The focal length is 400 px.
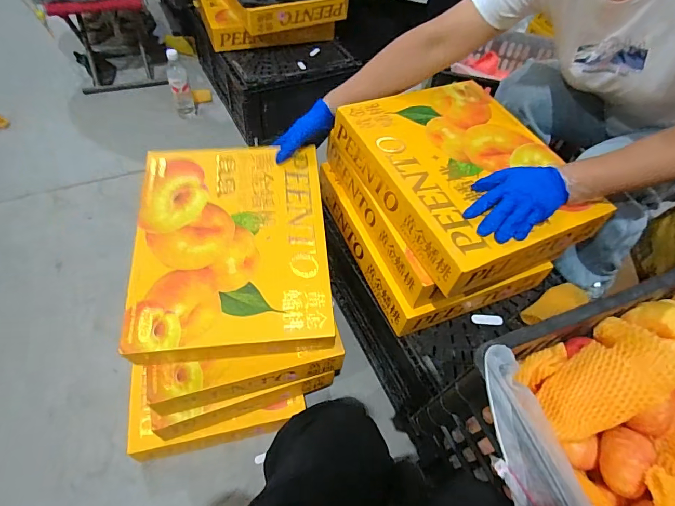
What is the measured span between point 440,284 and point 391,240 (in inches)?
4.78

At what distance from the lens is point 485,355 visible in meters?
0.415

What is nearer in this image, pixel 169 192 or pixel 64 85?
pixel 169 192

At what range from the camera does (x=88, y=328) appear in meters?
0.967

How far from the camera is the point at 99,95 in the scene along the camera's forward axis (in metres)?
1.476

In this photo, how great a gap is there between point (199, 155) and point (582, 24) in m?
0.738

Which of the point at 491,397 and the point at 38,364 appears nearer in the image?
the point at 491,397

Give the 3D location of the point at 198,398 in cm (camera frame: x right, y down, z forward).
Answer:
(-23.7, 24.8, 68.5)

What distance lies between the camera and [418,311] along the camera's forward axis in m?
0.691

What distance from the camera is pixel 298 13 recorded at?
4.018 ft

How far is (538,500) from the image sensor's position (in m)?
0.365

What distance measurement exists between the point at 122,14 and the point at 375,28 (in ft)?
3.377

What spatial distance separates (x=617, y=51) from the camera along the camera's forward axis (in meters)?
0.691

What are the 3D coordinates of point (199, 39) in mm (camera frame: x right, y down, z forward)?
(-517, -797, 1508)

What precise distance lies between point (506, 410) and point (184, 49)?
69.95 inches

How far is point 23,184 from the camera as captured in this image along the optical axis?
1.254 meters

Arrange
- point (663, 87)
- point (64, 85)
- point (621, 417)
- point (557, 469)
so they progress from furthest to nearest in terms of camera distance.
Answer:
1. point (64, 85)
2. point (663, 87)
3. point (621, 417)
4. point (557, 469)

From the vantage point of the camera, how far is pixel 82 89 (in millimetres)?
1465

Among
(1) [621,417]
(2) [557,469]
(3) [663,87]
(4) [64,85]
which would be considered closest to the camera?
(2) [557,469]

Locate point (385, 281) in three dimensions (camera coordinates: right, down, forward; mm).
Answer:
(87, 51, 730)

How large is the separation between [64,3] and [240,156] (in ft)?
3.212

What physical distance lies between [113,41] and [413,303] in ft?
5.308

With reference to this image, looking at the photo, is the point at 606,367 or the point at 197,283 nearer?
the point at 606,367
